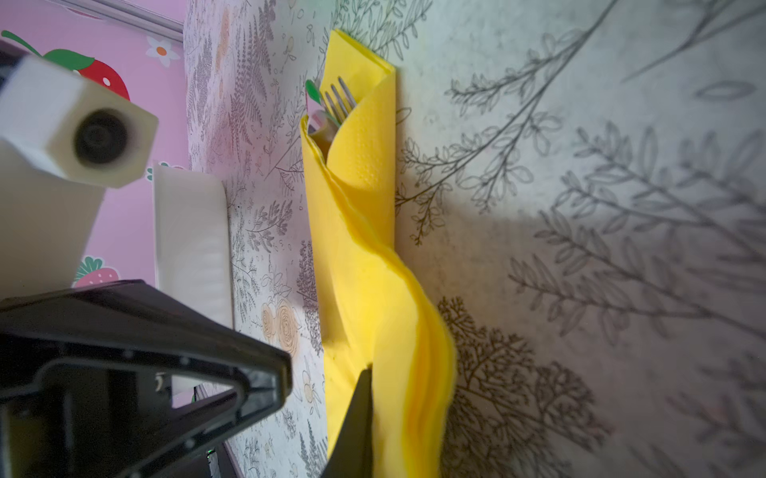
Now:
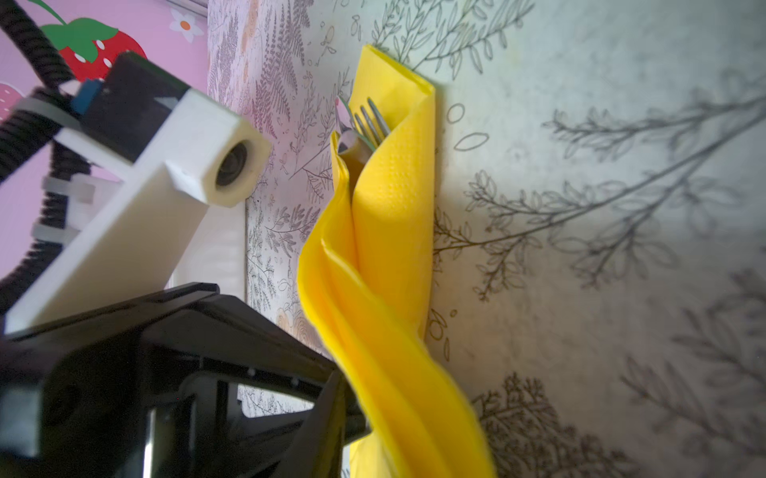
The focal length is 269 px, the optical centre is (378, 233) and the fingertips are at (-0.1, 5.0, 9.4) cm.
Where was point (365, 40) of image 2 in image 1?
[318, 45]
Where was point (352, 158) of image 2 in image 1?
[320, 138]
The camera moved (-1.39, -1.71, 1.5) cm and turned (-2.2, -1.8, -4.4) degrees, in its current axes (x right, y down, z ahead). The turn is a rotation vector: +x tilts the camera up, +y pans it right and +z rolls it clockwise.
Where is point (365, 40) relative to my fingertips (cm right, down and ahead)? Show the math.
In image 1: (318, 45)
Lens distortion: small
With the camera's turn undone = (318, 45) rotated by (2.2, 1.8, 4.4) degrees = (341, 26)
Parallax in x = 341 - 365 = -24 px
Pixels from centre = 341 - 378 = -37 px
Depth = (focal length · move right - pixels from centre · move ahead) / parallax = (269 · (-1.39) - (-37) · 1.5) / (-24) = (-373.91 - (-55.5)) / (-24) = -318.41 / (-24) = 13.3 cm
Right of the camera ≈ -0.7 cm
Down from the camera ≈ -9.0 cm
From the fingertips = (right, down, depth) - fingertips = (-0.7, -9.0, 13.3) - (-0.1, 5.0, 9.4) = (-0.6, -14.0, 3.9) cm
Between the fingers? no
